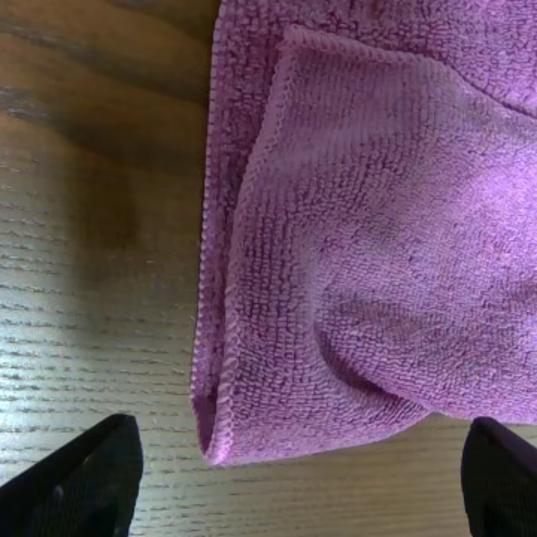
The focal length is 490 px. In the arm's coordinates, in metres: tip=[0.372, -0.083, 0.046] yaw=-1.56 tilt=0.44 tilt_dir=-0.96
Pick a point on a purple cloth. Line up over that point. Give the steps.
Purple cloth: pixel (464, 270)
Spot straight below the gripper: (262, 396)
Error right in the image: about 0.071 m
Error up in the image: about 0.021 m
Image right, in the arm's axes = (cos(yaw), sin(yaw)) = (cos(-1.56), sin(-1.56)) = (0.011, -1.000)
Image up, in the arm's axes = (-sin(yaw), cos(yaw)) = (1.000, 0.011)
Move = error right * image right + error up * image up = 0.071 * (0.011, -1.000) + 0.021 * (1.000, 0.011) = (0.022, -0.071) m
Target = tip + move = (0.372, -0.083) + (0.022, -0.071) = (0.394, -0.154) m
Length of the move = sqrt(0.022^2 + (-0.071)^2) = 0.074 m
Lined up already (within 0.02 m)? 0.074 >= 0.02, so no
